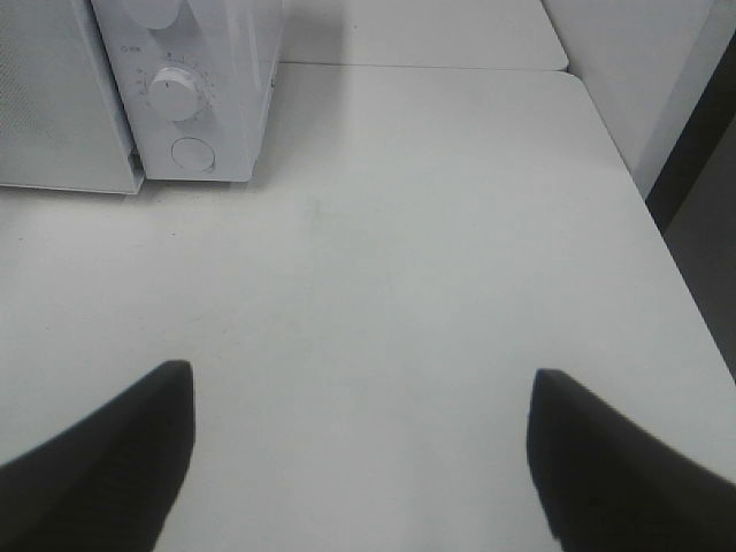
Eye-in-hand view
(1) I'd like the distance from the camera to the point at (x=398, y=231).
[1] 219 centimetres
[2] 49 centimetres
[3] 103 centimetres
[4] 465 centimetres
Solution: 2
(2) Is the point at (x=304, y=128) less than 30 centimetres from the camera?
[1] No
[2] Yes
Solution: 1
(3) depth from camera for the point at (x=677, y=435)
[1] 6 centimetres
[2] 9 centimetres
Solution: 2
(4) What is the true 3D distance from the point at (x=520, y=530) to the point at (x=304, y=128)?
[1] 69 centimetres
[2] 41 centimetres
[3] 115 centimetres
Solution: 2
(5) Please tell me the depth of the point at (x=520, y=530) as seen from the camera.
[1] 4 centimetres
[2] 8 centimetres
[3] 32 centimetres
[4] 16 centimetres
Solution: 3
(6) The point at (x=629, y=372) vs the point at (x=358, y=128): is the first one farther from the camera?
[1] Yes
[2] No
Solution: 2
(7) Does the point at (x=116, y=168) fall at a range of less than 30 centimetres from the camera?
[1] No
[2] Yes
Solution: 1
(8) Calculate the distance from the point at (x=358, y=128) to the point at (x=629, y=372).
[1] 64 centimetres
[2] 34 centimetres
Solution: 2
